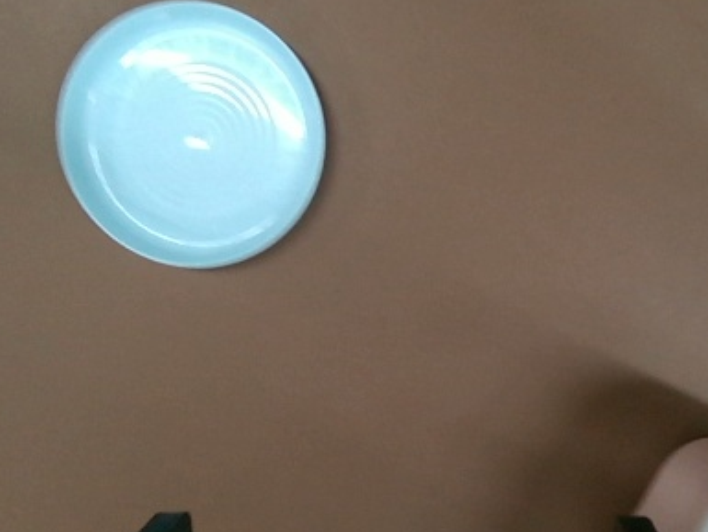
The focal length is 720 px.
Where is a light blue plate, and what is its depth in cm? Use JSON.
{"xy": [190, 113], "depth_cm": 51.2}
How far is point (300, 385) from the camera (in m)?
0.544
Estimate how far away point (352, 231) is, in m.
0.534
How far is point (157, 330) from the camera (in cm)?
53.3
